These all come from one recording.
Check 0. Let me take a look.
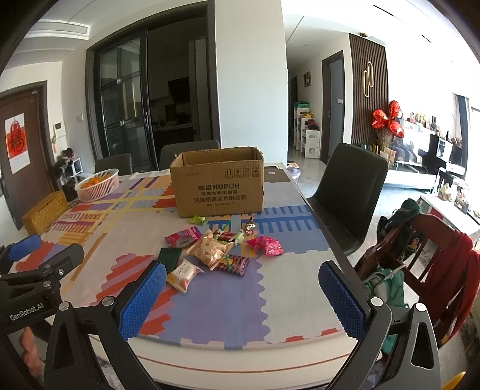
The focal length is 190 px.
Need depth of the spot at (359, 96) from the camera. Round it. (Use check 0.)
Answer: 1.83 m
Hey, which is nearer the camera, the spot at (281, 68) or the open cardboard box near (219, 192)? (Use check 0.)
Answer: the open cardboard box near (219, 192)
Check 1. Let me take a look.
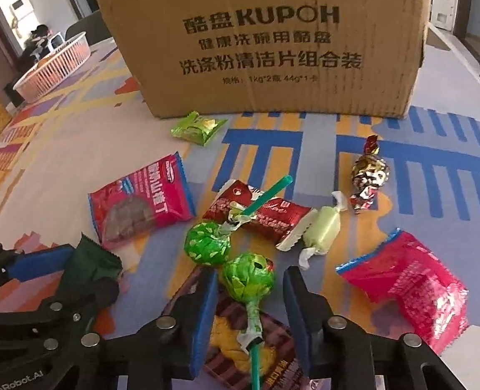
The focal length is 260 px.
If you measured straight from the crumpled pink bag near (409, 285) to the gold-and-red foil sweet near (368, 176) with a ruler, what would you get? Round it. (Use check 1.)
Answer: 0.07 m
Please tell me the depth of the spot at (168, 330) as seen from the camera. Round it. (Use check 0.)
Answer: 0.22 m
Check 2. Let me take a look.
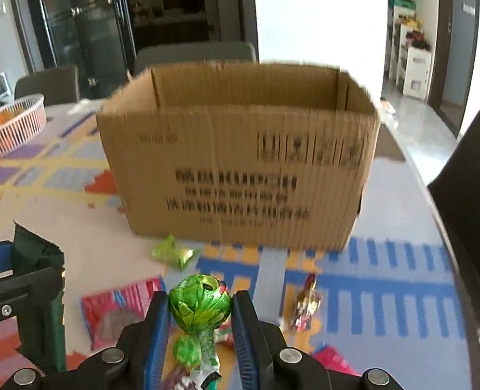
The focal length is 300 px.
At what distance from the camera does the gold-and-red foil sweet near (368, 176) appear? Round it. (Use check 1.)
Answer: 0.13 m
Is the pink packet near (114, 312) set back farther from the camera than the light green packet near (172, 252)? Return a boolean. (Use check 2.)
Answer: false
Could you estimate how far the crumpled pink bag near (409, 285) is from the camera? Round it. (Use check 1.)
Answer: 0.09 m
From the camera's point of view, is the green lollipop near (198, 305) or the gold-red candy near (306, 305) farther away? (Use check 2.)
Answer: the gold-red candy
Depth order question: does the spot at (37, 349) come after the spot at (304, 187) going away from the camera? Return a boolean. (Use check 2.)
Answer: false
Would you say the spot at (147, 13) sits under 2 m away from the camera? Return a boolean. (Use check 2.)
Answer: false
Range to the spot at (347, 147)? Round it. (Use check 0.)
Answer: 0.78 m
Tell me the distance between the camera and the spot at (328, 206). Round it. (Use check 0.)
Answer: 0.88 m
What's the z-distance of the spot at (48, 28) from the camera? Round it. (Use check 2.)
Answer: 1.45 m
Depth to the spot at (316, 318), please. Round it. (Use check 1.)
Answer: 0.07 m
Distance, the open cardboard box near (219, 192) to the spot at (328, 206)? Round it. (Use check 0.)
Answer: 0.66 m
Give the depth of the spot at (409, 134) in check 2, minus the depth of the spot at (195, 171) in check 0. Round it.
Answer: 1.76 m
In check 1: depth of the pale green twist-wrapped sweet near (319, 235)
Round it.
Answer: 0.12 m
